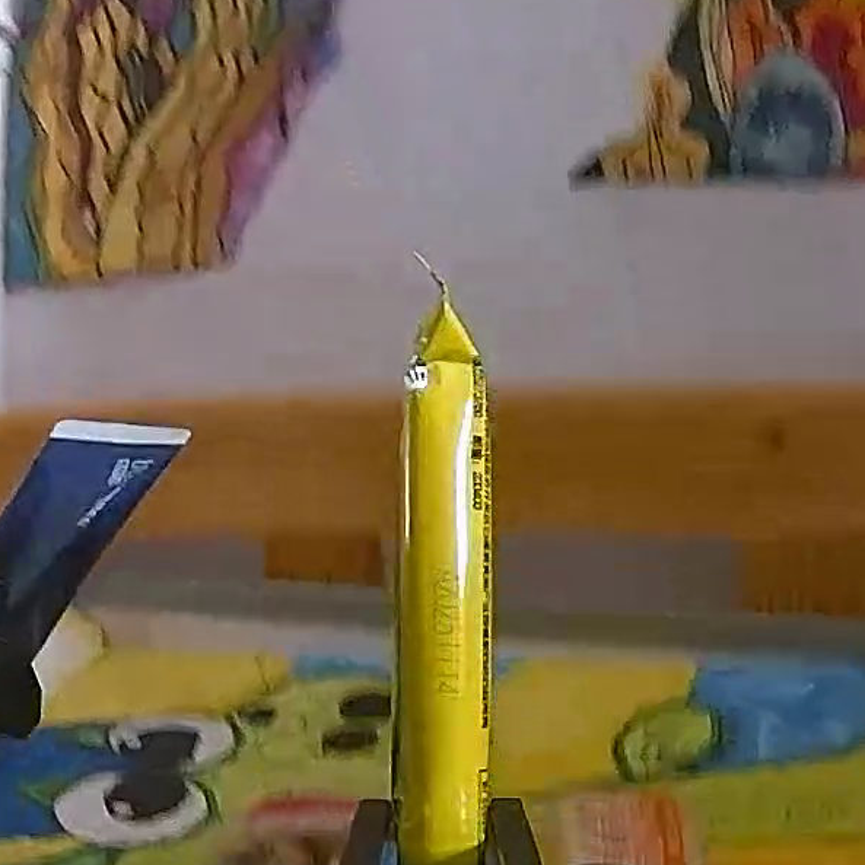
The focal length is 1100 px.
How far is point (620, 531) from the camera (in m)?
0.401
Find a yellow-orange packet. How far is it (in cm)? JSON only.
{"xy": [447, 425], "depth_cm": 12.9}
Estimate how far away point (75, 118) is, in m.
0.498
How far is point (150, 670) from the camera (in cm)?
43.5
